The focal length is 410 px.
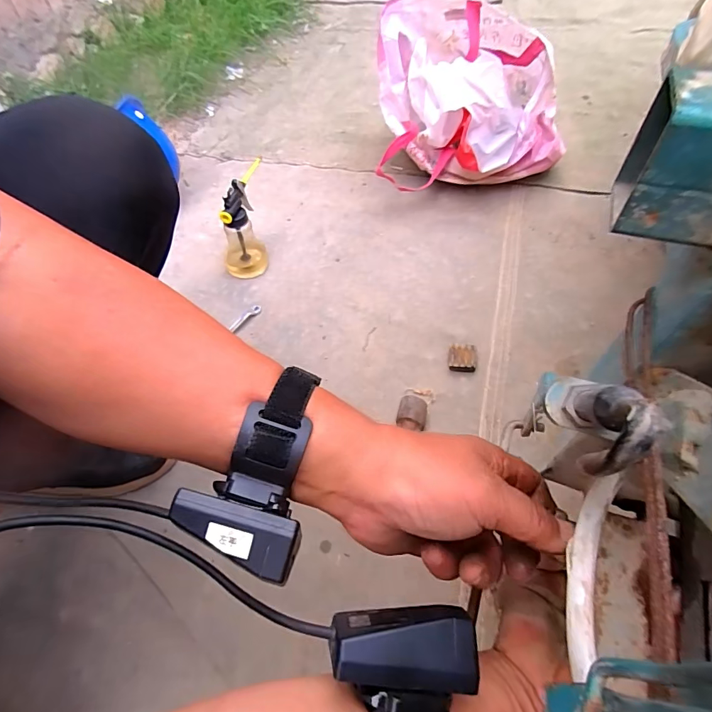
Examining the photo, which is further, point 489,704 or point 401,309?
point 401,309

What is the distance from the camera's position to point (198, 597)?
1.552 feet

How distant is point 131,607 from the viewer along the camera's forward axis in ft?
1.535

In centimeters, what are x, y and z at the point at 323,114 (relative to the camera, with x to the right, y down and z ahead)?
(-8.9, -64.8, 107.7)

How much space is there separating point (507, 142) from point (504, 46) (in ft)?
0.638

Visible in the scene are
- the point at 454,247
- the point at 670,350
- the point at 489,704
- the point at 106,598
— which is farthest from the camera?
the point at 454,247

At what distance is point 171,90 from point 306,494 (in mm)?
1260

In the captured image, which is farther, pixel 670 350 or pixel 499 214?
pixel 499 214

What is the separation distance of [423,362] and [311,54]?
120.3 centimetres

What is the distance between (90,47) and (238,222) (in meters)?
1.226

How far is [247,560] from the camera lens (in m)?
0.211

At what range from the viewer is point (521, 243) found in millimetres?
761

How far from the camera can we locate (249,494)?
226 mm

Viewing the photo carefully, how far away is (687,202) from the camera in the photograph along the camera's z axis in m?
0.123

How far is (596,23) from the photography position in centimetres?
135.6

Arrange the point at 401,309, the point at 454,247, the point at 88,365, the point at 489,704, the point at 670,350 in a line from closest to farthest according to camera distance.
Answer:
the point at 670,350 < the point at 88,365 < the point at 489,704 < the point at 401,309 < the point at 454,247

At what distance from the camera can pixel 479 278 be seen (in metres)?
0.717

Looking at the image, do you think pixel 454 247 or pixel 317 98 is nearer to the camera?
pixel 454 247

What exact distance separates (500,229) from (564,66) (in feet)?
2.106

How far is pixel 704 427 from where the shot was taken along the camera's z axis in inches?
5.25

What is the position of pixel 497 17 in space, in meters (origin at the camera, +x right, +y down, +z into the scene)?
(0.244, -0.588, 0.701)

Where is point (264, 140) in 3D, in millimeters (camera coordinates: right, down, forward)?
(-235, -551, 1022)

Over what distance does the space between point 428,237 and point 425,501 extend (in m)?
0.650
